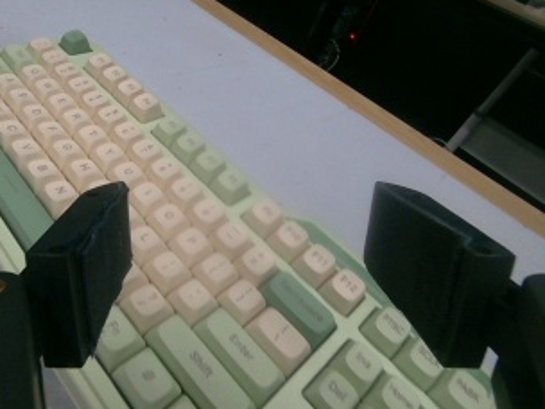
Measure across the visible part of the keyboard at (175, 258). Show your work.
Physical span ≈ 13.9 cm
Endpoints: (69, 388), (244, 174)
Span in the image = √((244 − 69)² + (388 − 174)²) = 276 px
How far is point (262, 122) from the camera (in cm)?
36.0
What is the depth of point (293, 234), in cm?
20.8
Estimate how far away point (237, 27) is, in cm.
54.6
